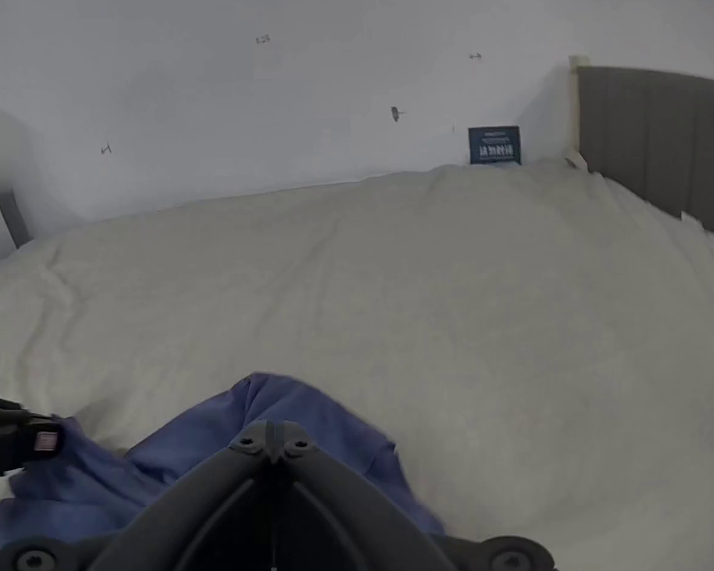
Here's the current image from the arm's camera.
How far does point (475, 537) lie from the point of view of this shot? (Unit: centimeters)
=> Maybe 19.0 cm.
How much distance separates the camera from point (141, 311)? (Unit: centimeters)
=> Around 43.5 cm.
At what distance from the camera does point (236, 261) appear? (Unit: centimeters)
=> Roughly 55.7 cm.
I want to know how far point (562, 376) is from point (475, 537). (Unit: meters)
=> About 0.175 m, straight-line.
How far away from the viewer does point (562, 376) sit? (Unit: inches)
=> Roughly 11.7 in from the viewpoint.
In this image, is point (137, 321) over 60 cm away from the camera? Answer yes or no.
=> No.
